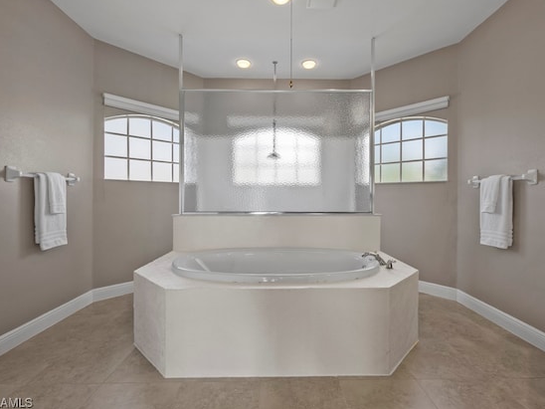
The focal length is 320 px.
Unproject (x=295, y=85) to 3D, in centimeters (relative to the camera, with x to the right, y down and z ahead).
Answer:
(29, -144, 380)

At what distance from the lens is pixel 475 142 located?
2668 millimetres

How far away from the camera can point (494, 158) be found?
8.01ft

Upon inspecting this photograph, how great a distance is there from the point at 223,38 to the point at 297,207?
5.39 feet

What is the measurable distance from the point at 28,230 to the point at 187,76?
225 centimetres

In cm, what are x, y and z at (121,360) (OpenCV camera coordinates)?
(-87, 91, 188)

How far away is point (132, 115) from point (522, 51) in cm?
331

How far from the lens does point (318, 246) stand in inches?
105

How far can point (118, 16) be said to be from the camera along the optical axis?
2541 mm

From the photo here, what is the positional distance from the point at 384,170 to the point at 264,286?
7.82 ft

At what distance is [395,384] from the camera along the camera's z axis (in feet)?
5.28

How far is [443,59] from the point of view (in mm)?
2973

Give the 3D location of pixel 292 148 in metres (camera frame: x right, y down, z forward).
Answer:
(0.18, -0.48, 2.72)

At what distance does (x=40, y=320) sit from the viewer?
2313 millimetres

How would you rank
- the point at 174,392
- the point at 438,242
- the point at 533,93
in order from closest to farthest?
the point at 174,392
the point at 533,93
the point at 438,242

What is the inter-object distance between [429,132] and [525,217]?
4.28ft

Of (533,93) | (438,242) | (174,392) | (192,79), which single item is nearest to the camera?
(174,392)

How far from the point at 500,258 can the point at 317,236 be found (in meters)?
1.41

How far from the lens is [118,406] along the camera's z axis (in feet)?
4.89

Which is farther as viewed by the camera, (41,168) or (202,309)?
(41,168)

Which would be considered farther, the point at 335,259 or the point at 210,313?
the point at 335,259

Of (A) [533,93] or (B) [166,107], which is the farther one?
(B) [166,107]

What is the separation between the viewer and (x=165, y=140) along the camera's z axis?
3.48 meters
